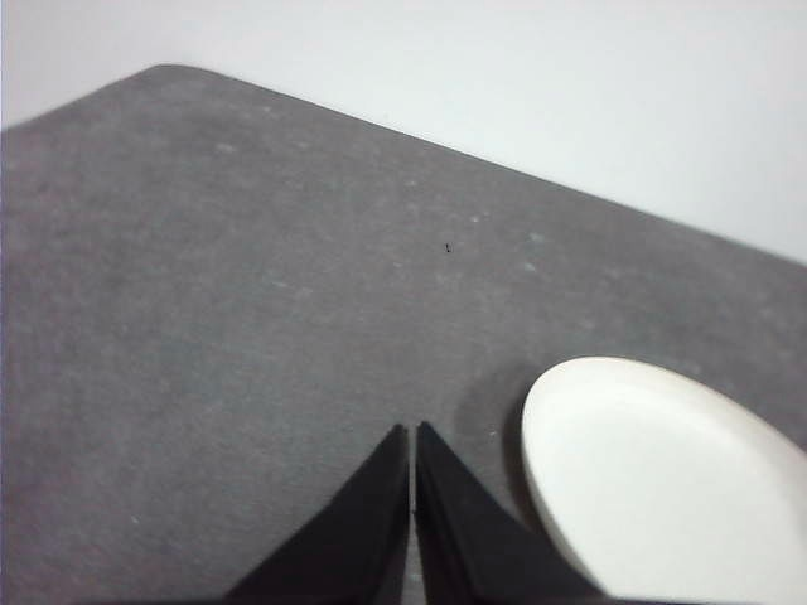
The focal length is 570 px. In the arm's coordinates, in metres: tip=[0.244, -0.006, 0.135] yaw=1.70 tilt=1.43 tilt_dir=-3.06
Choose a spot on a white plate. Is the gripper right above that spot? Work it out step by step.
White plate: pixel (662, 487)
Spot straight below the gripper: below the image
Offset right in the image ≈ 0.179 m
Offset up in the image ≈ 0.136 m
Image right, in the arm's axes = (cos(yaw), sin(yaw)) = (cos(1.70), sin(1.70)) = (-0.129, 0.992)
Image up, in the arm's axes = (-sin(yaw), cos(yaw)) = (-0.992, -0.129)
Move = offset right × image right + offset up × image up = 0.179 × (-0.129, 0.992) + 0.136 × (-0.992, -0.129) = (-0.158, 0.160) m
Target = tip + move = (0.244, -0.006) + (-0.158, 0.160) = (0.086, 0.154) m
Distance to move = √((-0.158)² + 0.160²) = 0.225 m
Lined up (within 0.02 m)? 0.225 ≥ 0.02, so no
